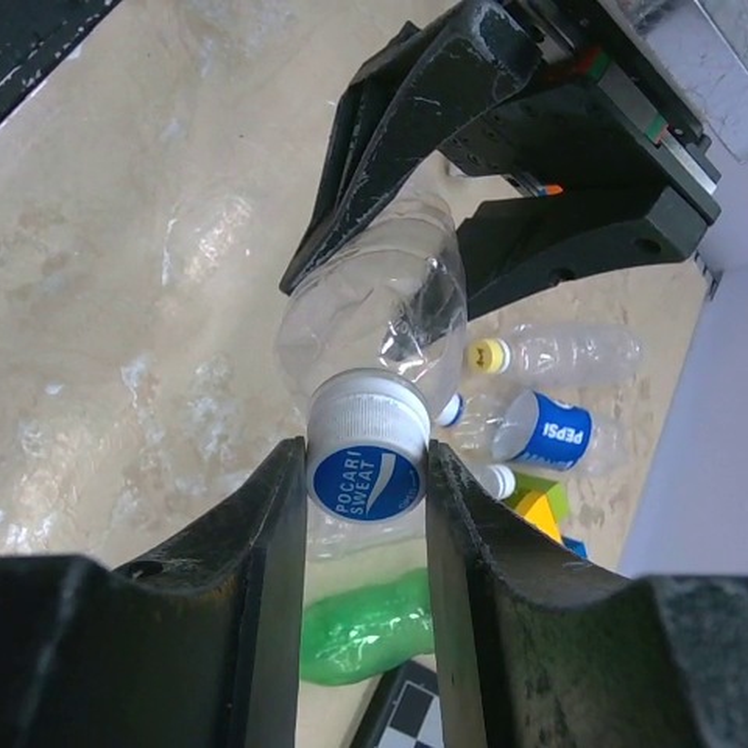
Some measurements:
Q: which is further from the gripper's fingertips, the blue-labelled bottle seen at (370, 342) or the green bottle seen at (363, 631)? select one.
(1) the green bottle
(2) the blue-labelled bottle
A: (1) the green bottle
Q: quick one: in the image, would the white bottle cap seen at (370, 421) go down or up to get to the green bottle seen at (363, 631)?
(1) up
(2) down
A: (2) down
Q: Tell me whether the white bottle cap seen at (370, 421) has to head closer to the camera or farther from the camera to reach the green bottle seen at (363, 631).
(1) closer
(2) farther
A: (2) farther
